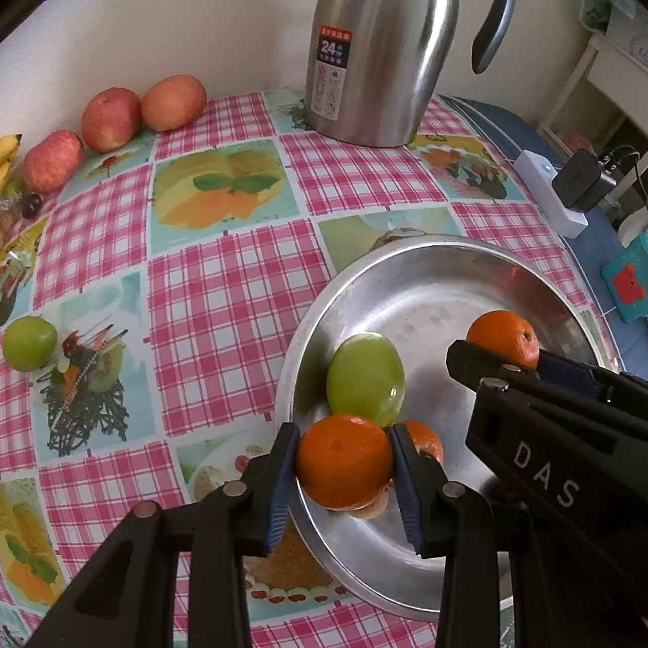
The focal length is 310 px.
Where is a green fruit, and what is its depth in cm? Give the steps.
Position in the image: (366, 372)
Edges: (329, 366), (405, 387)
Apparent span = √((405 - 329)² + (387 - 366)²) = 79 px
Actual span ≈ 3.8 cm
Distance = focal length · actual span / apparent span = 310 · 3.8 / 79 = 14.9 cm
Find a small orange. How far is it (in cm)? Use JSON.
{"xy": [344, 455], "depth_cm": 9.5}
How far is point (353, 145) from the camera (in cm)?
24.8
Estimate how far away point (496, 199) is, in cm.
24.8
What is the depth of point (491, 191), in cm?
25.1
